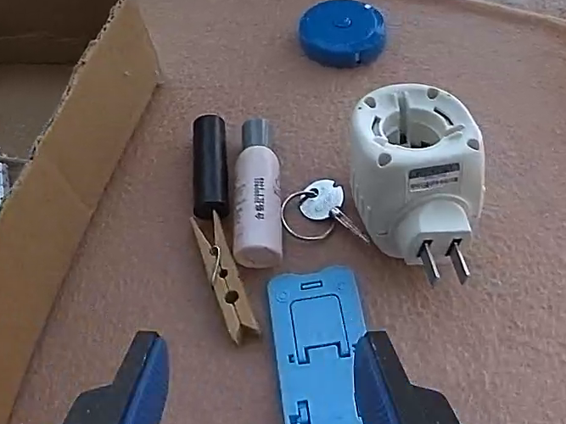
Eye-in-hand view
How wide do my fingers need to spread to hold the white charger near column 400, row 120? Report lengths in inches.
around 2.0 in
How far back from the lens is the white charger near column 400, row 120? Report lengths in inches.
around 8.3 in
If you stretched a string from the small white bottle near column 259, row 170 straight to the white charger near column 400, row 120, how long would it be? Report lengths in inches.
around 2.5 in
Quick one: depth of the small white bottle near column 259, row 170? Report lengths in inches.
around 9.0 in
